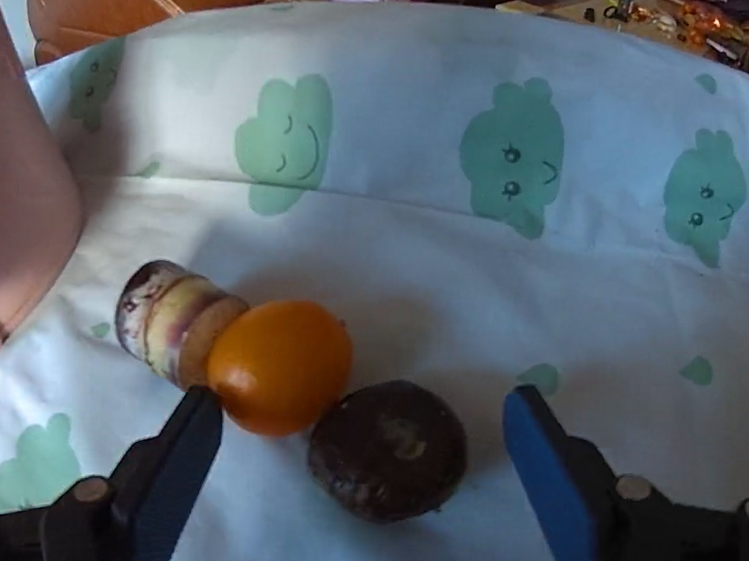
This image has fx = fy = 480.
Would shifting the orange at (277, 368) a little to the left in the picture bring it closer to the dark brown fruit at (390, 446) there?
no
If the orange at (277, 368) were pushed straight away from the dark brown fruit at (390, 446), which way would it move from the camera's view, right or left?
left
